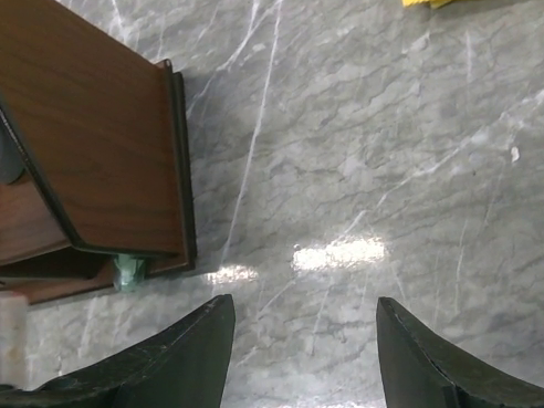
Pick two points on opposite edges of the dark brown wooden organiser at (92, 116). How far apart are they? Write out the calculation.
Physical size ≈ 17.9 cm
Opposite edges: (75, 16), (75, 292)
Size in the image = 292 - 16 = 276 px
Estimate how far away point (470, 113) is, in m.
0.23
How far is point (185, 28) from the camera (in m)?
0.31
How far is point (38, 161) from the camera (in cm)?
19.8
